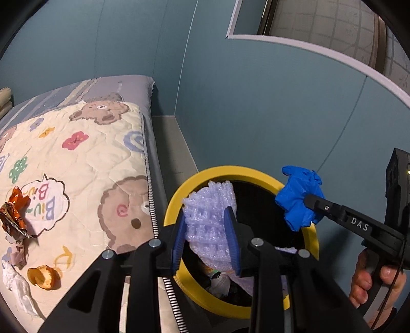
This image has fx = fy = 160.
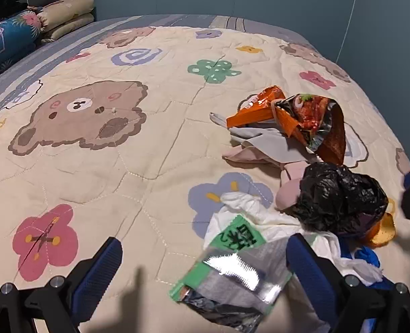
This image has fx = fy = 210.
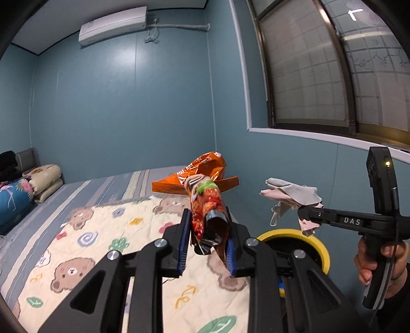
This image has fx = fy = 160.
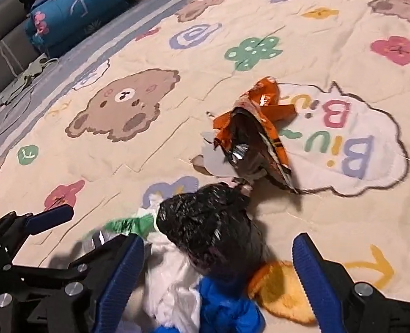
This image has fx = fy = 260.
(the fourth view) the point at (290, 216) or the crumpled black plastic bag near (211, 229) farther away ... The point at (290, 216).
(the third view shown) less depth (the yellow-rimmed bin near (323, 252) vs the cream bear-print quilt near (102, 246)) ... The yellow-rimmed bin.
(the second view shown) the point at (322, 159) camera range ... 18 cm.
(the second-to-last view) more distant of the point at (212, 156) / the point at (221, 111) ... The point at (221, 111).
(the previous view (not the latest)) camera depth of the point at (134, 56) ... 133 cm.
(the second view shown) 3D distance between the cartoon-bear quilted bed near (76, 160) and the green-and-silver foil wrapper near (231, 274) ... 20 cm.
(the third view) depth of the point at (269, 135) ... 78 cm.
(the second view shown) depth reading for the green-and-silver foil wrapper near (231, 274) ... 10 cm.
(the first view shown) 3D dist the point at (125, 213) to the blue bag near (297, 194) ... 26 cm.
